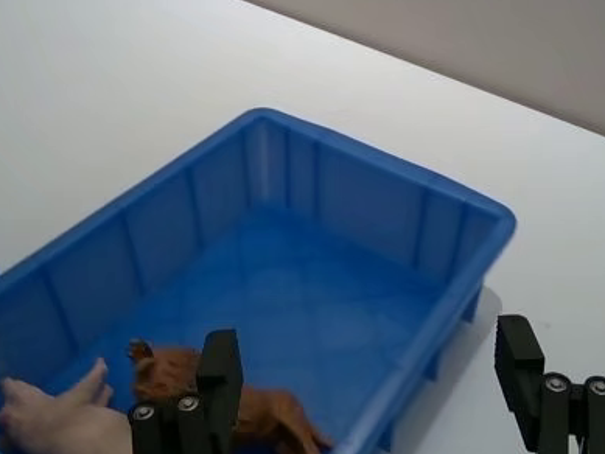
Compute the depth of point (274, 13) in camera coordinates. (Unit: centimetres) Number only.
66.6

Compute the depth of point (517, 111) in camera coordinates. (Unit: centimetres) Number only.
52.3

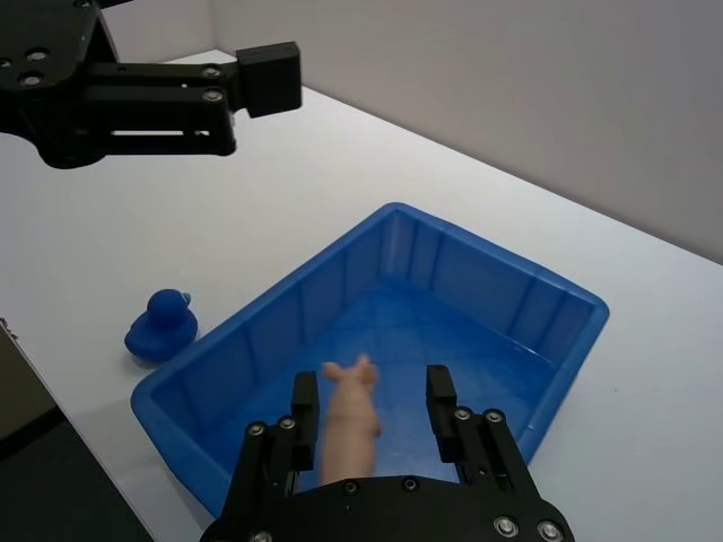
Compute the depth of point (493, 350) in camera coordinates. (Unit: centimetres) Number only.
34.6

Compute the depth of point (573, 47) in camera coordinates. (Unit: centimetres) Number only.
44.1

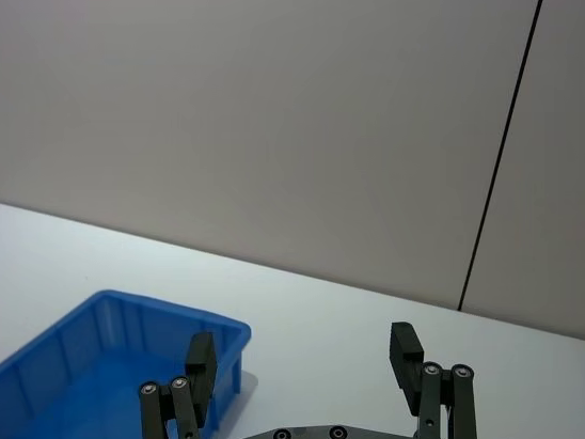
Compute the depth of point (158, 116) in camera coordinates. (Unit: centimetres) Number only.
64.0

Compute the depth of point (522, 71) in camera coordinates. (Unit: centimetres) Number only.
45.9

